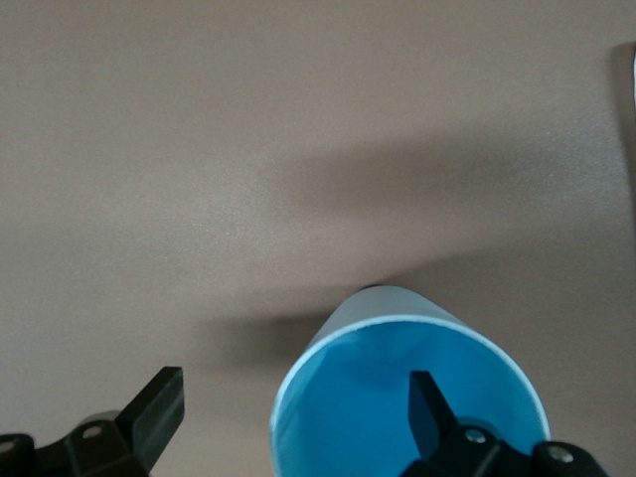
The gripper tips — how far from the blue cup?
2.3 cm
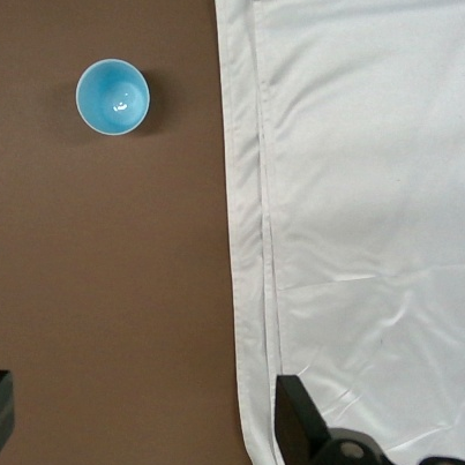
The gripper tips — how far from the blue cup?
43.2 cm
